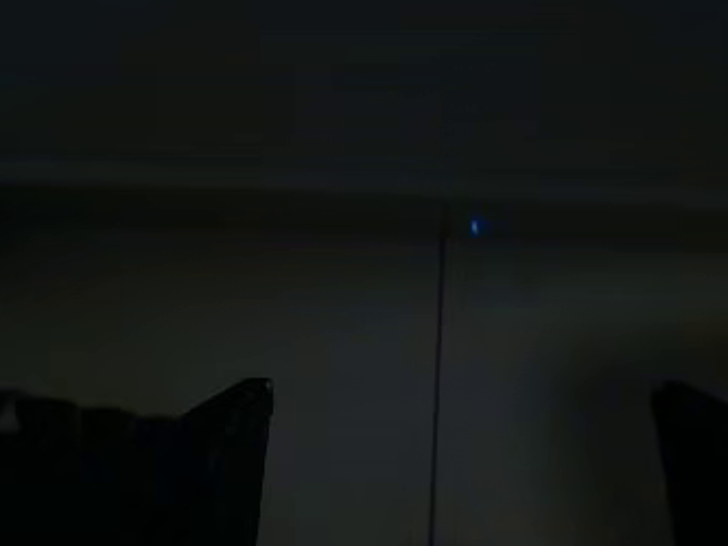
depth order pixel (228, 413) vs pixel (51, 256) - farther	pixel (51, 256)
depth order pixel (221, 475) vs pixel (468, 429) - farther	pixel (468, 429)
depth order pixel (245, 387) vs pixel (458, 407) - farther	pixel (458, 407)
